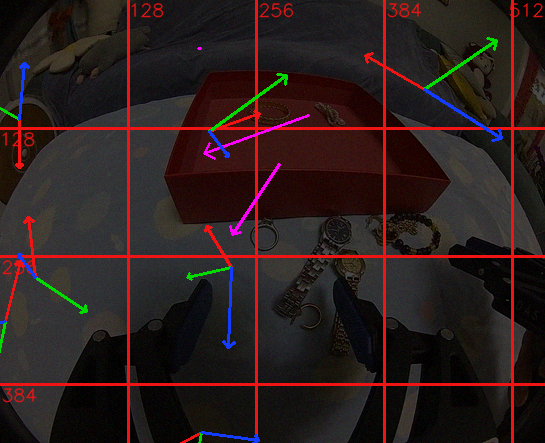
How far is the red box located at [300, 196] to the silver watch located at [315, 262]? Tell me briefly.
Approximately 48mm.

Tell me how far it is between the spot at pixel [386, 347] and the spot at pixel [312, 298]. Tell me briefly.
72mm or so.

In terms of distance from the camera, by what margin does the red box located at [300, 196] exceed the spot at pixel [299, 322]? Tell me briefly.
It's 26mm farther away.

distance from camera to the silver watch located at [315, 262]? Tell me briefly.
That's 143mm.

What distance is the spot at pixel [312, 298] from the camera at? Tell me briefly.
The camera is 132mm from the spot at pixel [312, 298].

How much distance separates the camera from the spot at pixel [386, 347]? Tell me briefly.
About 62mm from the camera.

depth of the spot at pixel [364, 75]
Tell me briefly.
About 623mm.

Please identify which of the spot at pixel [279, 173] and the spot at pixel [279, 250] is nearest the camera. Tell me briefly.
The spot at pixel [279, 173], it seems.

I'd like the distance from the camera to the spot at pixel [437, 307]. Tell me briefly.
Approximately 130mm.

